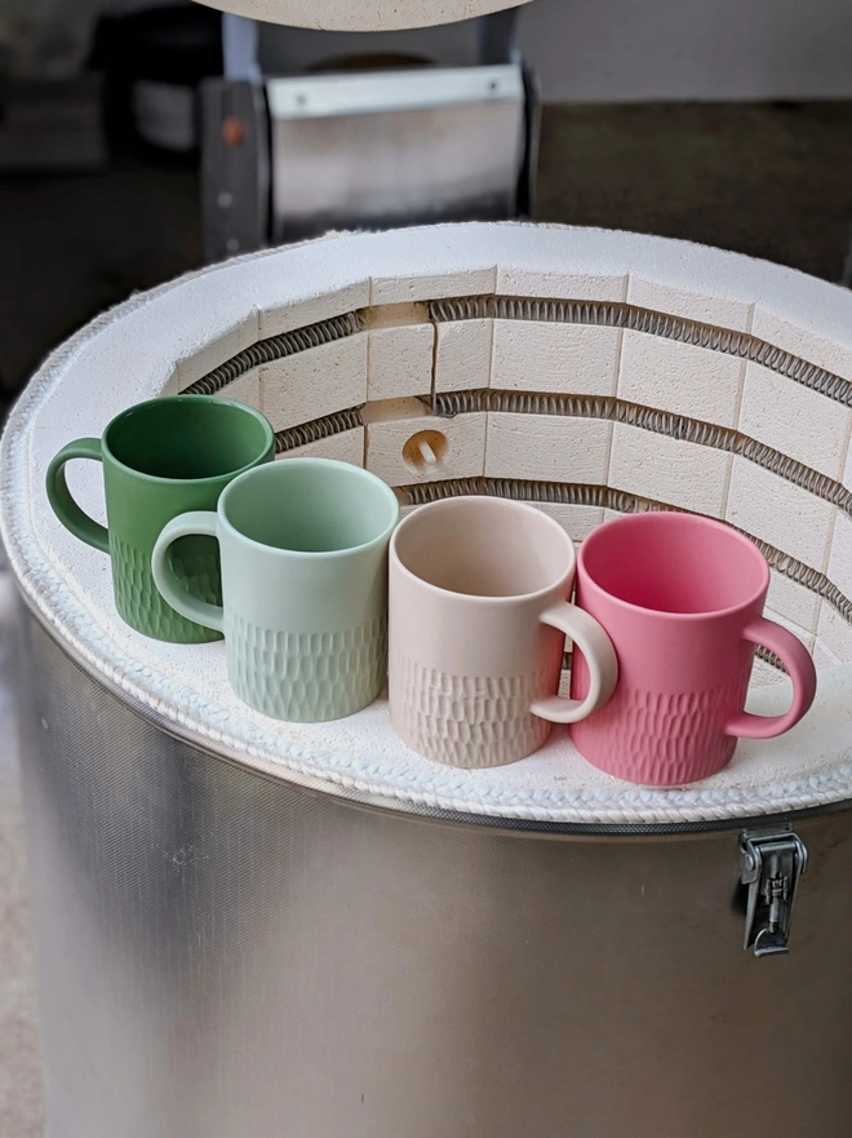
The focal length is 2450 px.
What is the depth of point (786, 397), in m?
1.421
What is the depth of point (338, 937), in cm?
111.1
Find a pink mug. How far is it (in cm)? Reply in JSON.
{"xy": [679, 647], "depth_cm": 102.4}
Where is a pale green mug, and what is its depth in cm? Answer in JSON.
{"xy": [296, 585], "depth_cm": 104.2}
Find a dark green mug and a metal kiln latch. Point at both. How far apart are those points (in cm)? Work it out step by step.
Dark green mug: at (160, 491), depth ≈ 108.6 cm
Metal kiln latch: at (771, 889), depth ≈ 107.3 cm
Offset in the image plane ≈ 32.0 cm
Depth offset = 108.6 − 107.3 = 1.3 cm
Straight-line distance = √(offset in the image plane² + depth offset²) = √(32.0² + 1.3²) = 32.0 cm
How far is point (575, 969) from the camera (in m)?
1.097
